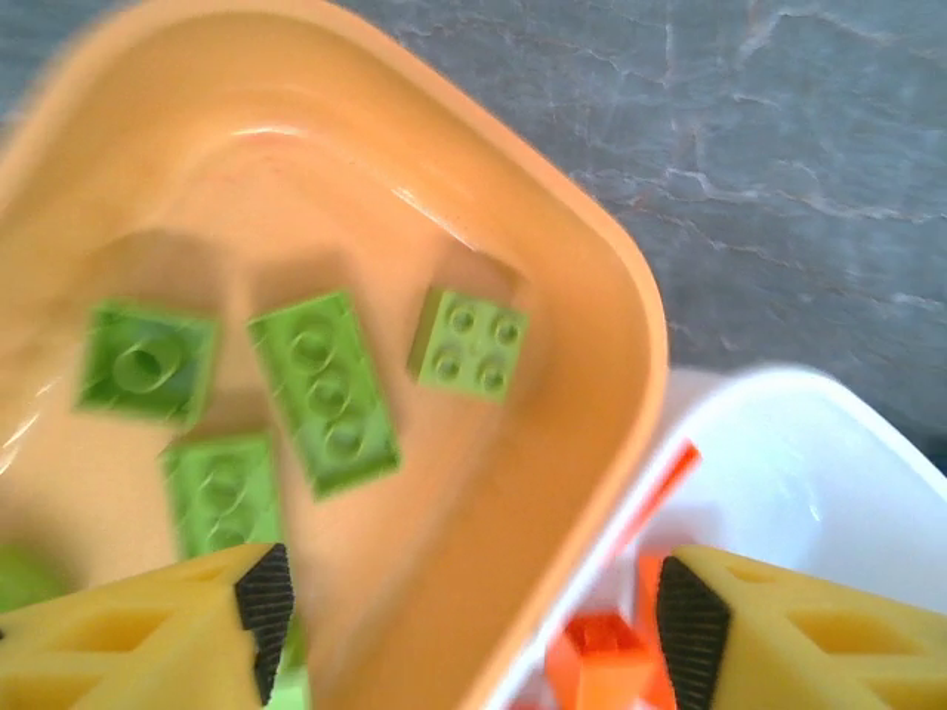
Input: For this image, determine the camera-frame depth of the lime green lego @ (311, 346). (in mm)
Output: Approx. 187 mm
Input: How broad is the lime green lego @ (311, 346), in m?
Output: Approx. 0.031 m
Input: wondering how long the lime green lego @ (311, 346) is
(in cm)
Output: Approx. 6.2 cm
